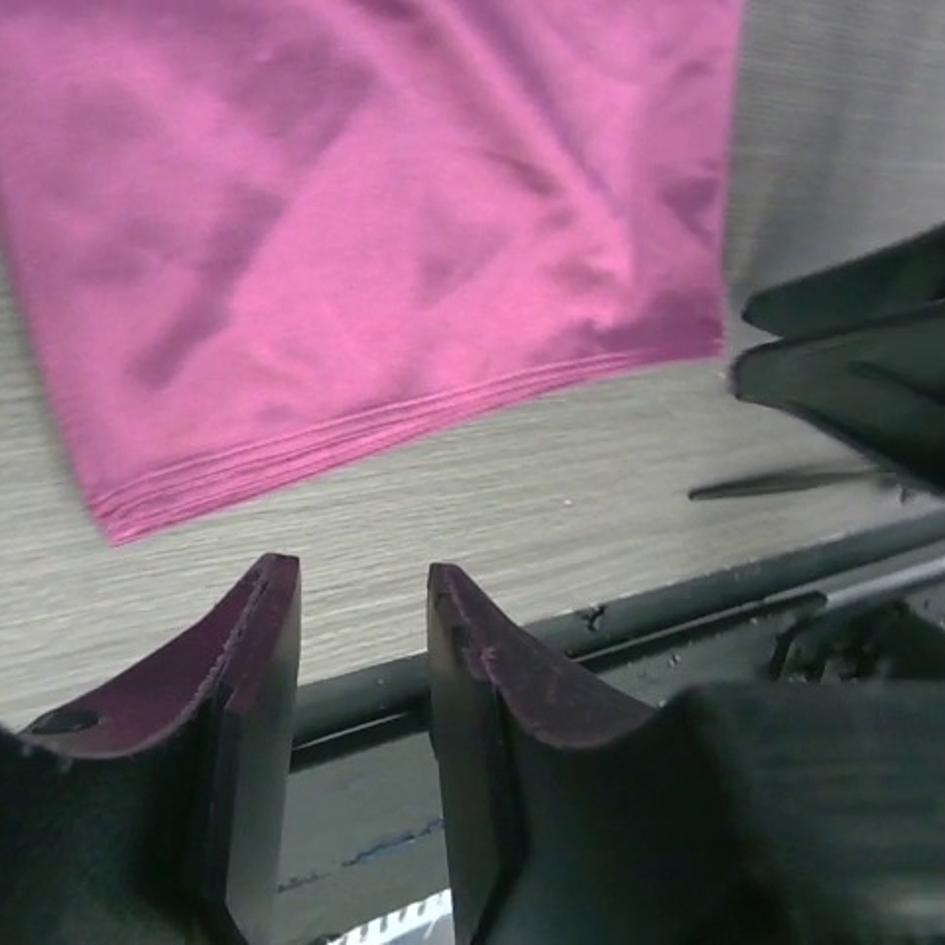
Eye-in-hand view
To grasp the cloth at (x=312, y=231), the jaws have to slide left.
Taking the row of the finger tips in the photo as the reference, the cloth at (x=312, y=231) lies above it.
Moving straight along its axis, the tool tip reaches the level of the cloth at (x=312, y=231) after 4.6 inches.
